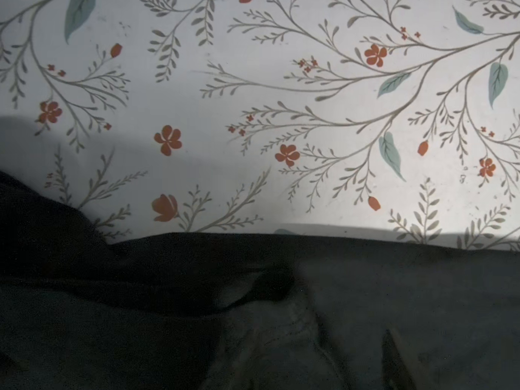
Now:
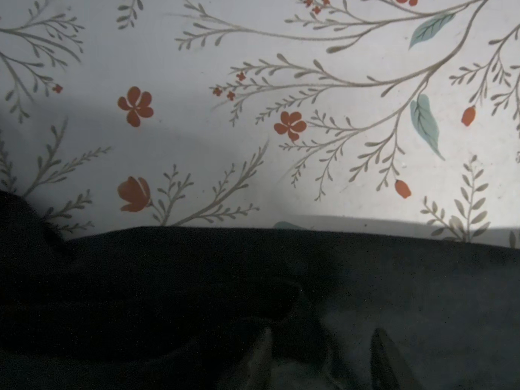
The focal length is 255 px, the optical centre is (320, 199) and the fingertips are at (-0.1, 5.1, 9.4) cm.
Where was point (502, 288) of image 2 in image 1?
[450, 279]
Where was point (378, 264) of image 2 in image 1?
[355, 261]
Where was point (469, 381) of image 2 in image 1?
[427, 354]
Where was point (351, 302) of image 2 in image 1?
[334, 290]
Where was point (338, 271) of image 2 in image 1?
[324, 266]
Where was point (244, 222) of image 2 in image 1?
[251, 229]
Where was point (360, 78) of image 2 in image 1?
[341, 119]
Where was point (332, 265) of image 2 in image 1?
[319, 261]
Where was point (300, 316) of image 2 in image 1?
[295, 301]
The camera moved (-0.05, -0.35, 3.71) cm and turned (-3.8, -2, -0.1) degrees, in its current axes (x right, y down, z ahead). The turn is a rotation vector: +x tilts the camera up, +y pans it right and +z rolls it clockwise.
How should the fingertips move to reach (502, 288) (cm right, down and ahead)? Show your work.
In image 1: (450, 279)
Lens distortion: small
With the camera's turn undone = (450, 279) rotated by (3.8, 2, 0.1) degrees = (459, 262)
Parallax in x = 459 − 502 = -43 px
Pixels from centre = 459 − 320 = 139 px
Depth = (focal length × move right − pixels from centre × move ahead) / parallax = (255 × (-0.05) − 139 × 3.71) / (-43) = (-12.75 − 515.69) / (-43) = -528.44 / (-43) = 12.3 cm
Right of the camera ≈ 8.8 cm
Down from the camera ≈ 4.0 cm
From the fingertips = (right, down, depth) − fingertips = (8.8, 4.0, 12.3) − (-0.1, 5.1, 9.4) = (8.9, -1.1, 2.9) cm
Would closing now pinch that exact spot? no
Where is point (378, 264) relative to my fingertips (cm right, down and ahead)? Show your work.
In image 1: (355, 261)
Lens distortion: small, but non-square pixels can throw off triangulation
Depth by eye ≈ 11.8 cm
Right of the camera ≈ 2.7 cm
Down from the camera ≈ 2.8 cm
From the fingertips = (right, down, depth) − fingertips = (2.7, 2.8, 11.8) − (-0.1, 5.1, 9.4) = (2.8, -2.3, 2.4) cm
Would closing now pinch that exact spot? no
